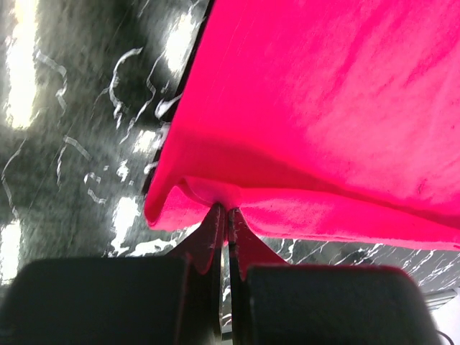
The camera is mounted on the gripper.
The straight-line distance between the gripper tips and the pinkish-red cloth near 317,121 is 9 centimetres.
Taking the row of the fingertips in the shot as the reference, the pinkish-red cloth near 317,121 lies above it.
